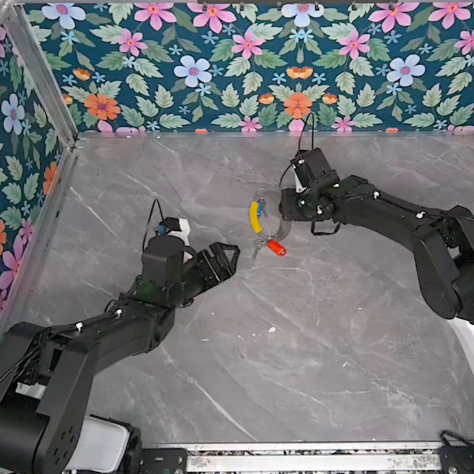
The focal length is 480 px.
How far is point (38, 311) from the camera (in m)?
0.929
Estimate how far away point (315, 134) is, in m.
1.264
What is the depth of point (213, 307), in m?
0.939
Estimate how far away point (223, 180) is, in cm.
114.4
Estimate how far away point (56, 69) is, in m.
1.111
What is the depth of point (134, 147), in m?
1.212
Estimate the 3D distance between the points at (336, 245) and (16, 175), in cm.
71.7
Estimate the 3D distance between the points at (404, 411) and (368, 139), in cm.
64.8
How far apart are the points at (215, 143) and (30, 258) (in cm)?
50.3
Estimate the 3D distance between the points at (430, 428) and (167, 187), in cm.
73.1
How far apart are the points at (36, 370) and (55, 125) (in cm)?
84.4
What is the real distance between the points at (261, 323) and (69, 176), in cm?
61.7
